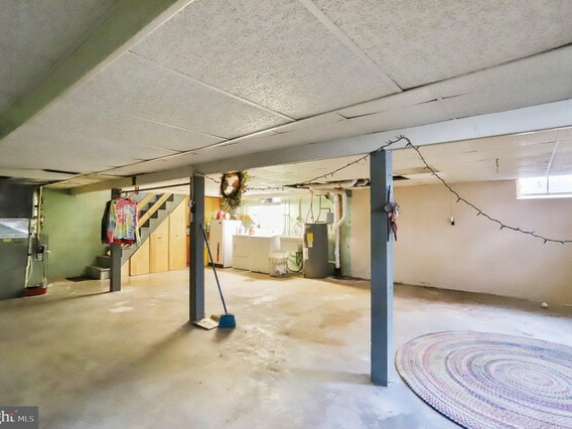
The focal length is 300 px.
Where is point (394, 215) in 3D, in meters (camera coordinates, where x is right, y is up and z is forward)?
(0.89, 0.00, 2.42)

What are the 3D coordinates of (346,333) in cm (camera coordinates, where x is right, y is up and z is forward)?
(74, -144, 360)

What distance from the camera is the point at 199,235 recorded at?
4061 mm

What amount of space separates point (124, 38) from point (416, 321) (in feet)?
14.0

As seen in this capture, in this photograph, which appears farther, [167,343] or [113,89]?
[167,343]

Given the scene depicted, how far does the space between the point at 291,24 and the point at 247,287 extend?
547 centimetres

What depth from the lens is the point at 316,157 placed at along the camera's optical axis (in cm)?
281

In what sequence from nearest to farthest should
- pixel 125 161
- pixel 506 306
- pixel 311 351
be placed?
1. pixel 311 351
2. pixel 125 161
3. pixel 506 306

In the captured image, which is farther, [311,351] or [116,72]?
[311,351]

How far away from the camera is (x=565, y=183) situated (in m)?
4.91

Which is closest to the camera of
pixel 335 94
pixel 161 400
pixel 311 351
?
pixel 335 94

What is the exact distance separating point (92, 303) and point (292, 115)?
189 inches

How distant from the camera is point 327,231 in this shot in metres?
7.17

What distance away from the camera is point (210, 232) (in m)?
8.74

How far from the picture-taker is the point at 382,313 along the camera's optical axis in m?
2.49

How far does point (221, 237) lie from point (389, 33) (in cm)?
774

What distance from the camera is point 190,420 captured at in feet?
6.77

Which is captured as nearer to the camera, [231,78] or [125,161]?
[231,78]

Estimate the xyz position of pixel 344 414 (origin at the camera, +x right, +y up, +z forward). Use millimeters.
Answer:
(423, -1427, 2120)

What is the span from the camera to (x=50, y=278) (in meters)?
6.70

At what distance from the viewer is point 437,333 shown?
3.56 metres

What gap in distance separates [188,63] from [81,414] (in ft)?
8.08

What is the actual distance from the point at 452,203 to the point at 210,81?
5.78 meters
